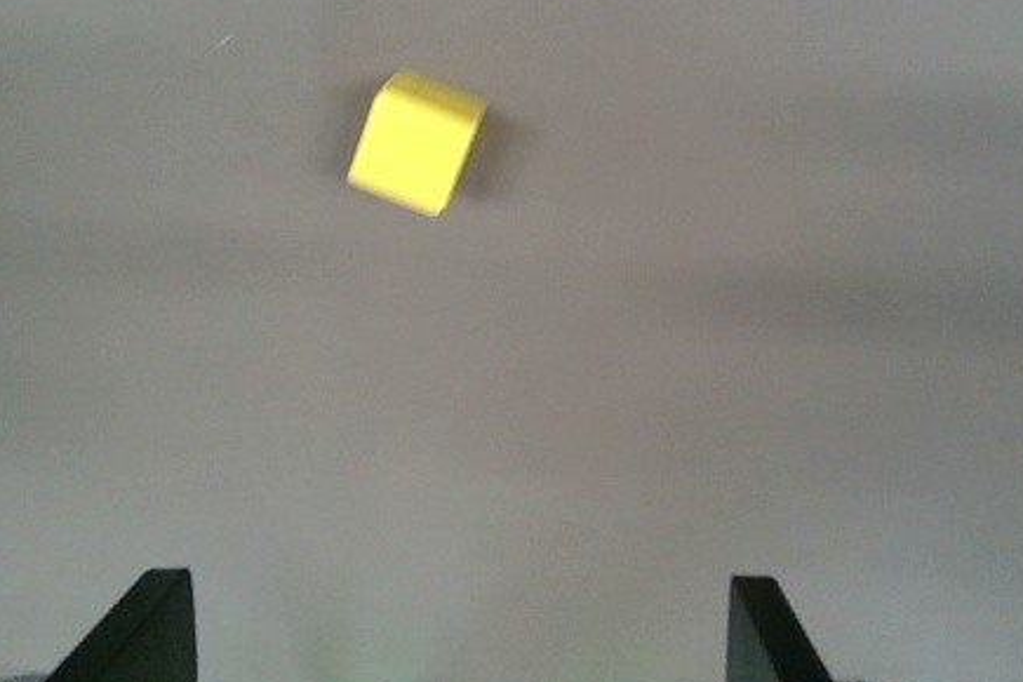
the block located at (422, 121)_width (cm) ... 5.0
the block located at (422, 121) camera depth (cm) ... 44.2
